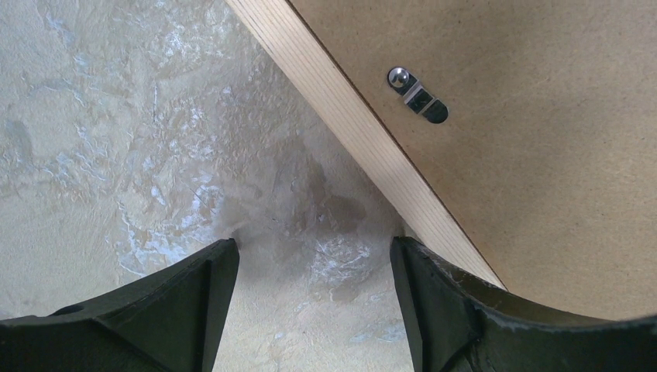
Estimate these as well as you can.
Question: If you want to line up with the brown backing board at pixel (534, 163), is it a left or a right move?
Answer: Right.

Question: What's the forward offset of the brown backing board at pixel (534, 163) from the fingertips along the tool axis?
Answer: 1.6 cm.

